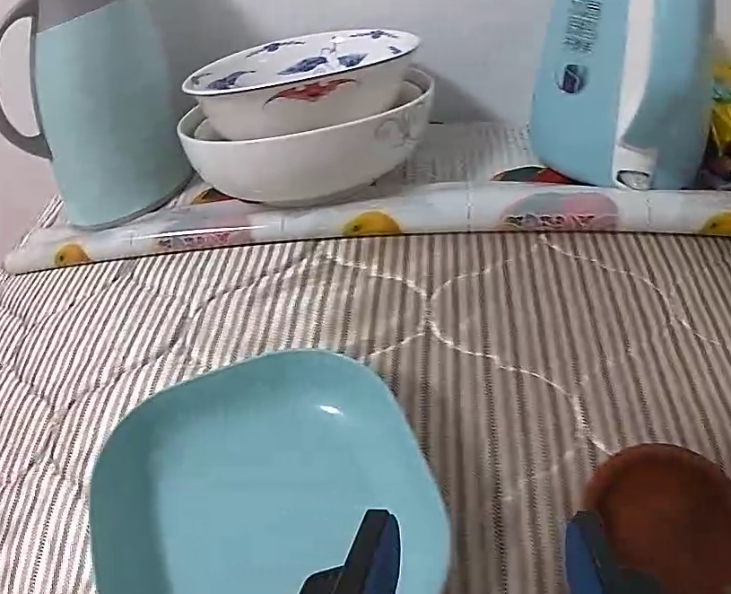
Would you say the striped quilt at 509,337 is behind pixel 347,583, depth-wise, from the camera's view? (Y/N) Y
Would you say pixel 465,16 is behind pixel 301,562, depth-wise, from the camera's view? (Y/N) Y
Would you say pixel 304,140 is behind pixel 650,467, depth-wise, from the camera's view? (Y/N) Y
Would you say pixel 255,406 is behind pixel 465,277, depth-wise, from the camera's view? (Y/N) N
